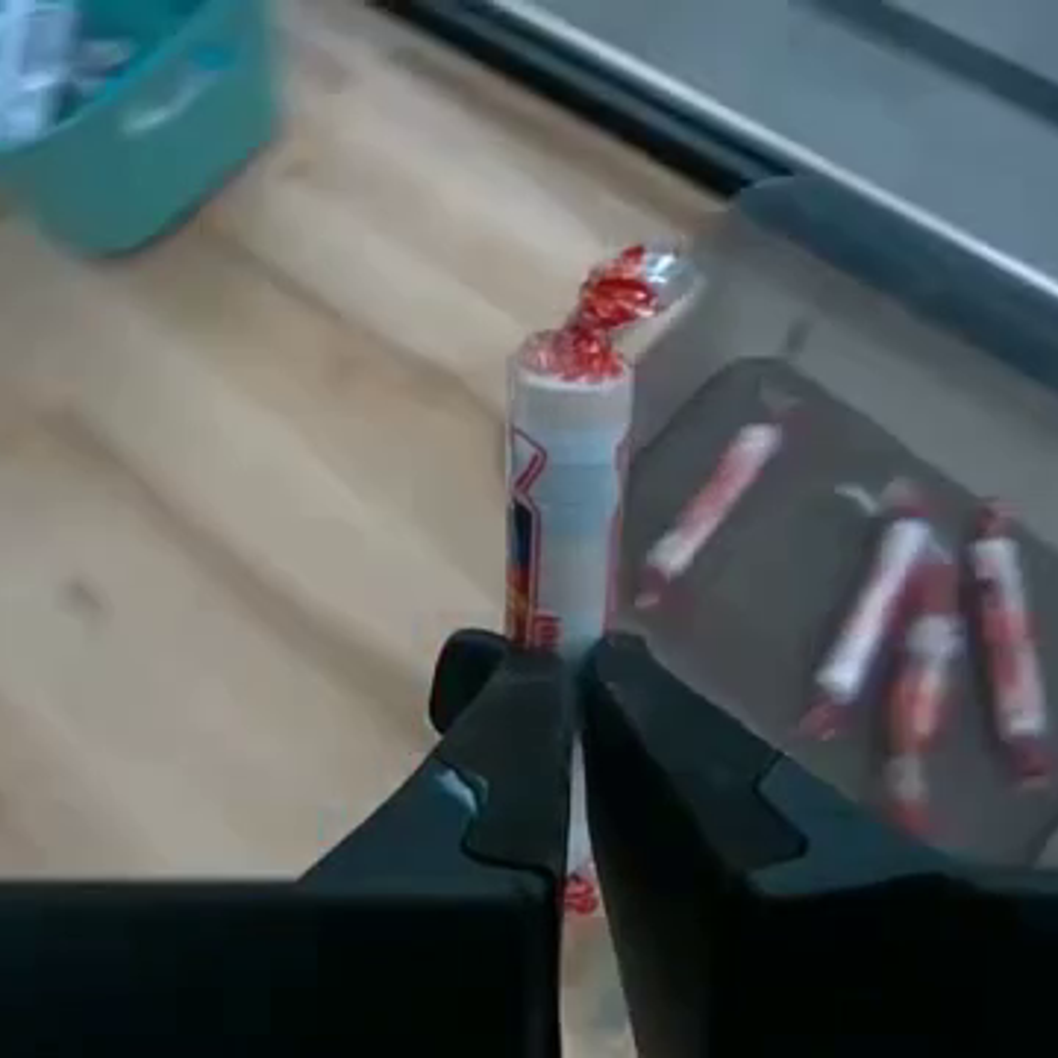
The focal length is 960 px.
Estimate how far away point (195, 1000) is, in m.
0.04
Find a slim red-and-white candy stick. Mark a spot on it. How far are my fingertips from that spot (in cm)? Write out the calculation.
Where the fingertips would meet: pixel (593, 684), depth ≈ 10.9 cm
Slim red-and-white candy stick: pixel (1018, 700), depth ≈ 28.2 cm
Forward = object depth - fingertip depth = 28.2 - 10.9 = 17.3 cm
Right of the fingertips ≈ 14.3 cm
Down from the fingertips ≈ 3.5 cm
Distance = √(forward² + right² + down²) = √(17.3² + 14.3² + 3.5²) = 22.7 cm
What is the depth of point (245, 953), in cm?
3.4
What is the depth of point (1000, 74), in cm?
145.2
